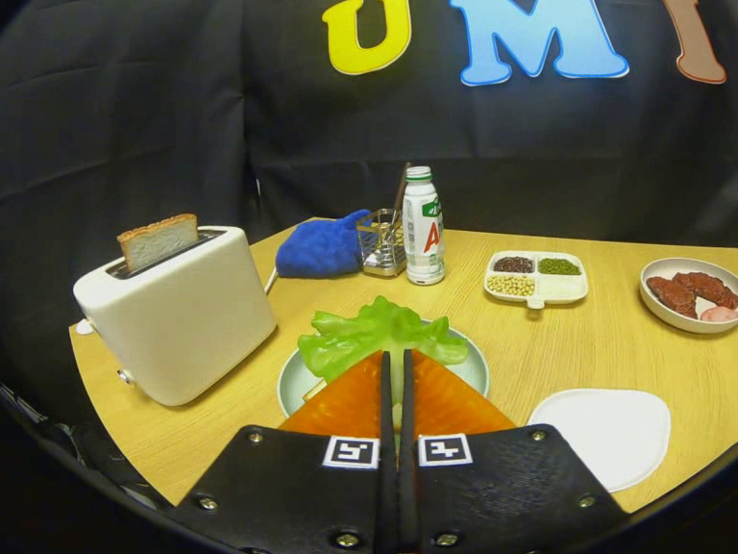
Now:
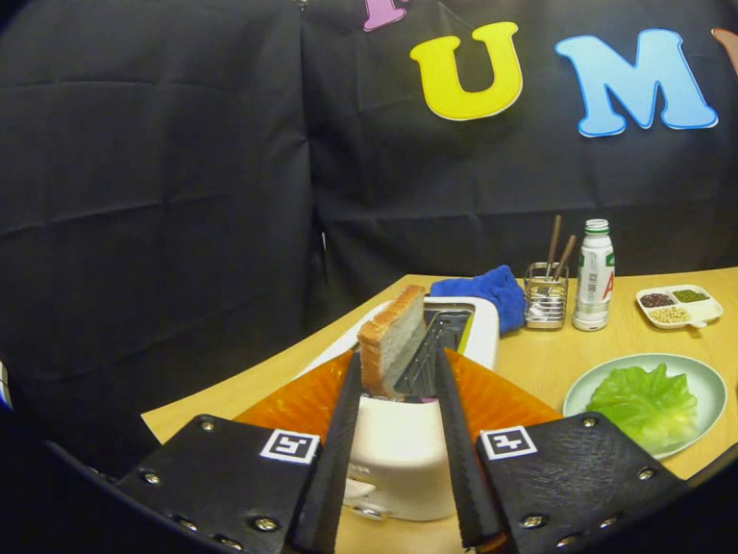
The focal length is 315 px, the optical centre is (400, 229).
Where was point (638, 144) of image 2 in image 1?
[525, 93]
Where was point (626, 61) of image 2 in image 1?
[521, 9]
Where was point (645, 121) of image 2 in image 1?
[533, 69]
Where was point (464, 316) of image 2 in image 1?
[212, 239]
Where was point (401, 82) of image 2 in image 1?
[313, 42]
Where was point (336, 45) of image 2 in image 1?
[269, 12]
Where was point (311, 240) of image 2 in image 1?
[244, 186]
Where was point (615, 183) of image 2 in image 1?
[495, 133]
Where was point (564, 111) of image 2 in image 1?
[450, 61]
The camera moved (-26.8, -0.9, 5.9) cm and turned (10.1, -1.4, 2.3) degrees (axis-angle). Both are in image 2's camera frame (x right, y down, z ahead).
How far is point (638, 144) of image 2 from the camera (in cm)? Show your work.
Same point in image 1: (525, 93)
Lens distortion: too large to triangulate
Estimated depth ~ 51.8 cm
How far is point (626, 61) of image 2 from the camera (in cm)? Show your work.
Same point in image 1: (521, 9)
Lens distortion: too large to triangulate
Estimated depth ~ 47.3 cm
